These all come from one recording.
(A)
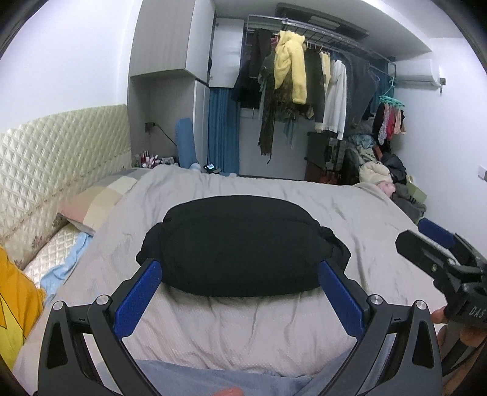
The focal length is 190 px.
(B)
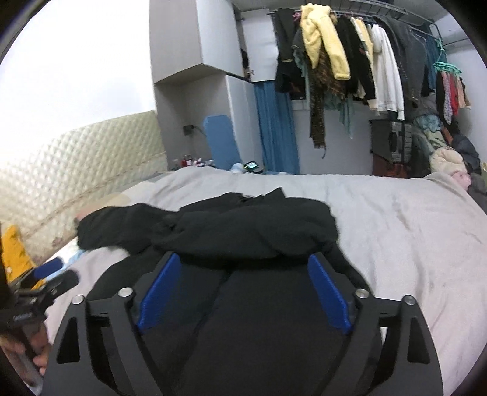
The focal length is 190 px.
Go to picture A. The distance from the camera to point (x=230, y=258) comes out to 15.1 in.
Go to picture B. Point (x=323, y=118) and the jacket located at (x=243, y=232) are 49.9 in apart.
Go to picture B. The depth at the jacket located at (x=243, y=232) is 14.8 in.
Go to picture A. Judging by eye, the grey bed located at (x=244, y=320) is 14.9 in from the camera.
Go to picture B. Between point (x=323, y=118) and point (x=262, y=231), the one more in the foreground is point (x=262, y=231).
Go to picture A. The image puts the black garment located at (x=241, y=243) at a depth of 16.2 in.
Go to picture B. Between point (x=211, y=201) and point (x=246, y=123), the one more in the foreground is point (x=211, y=201).
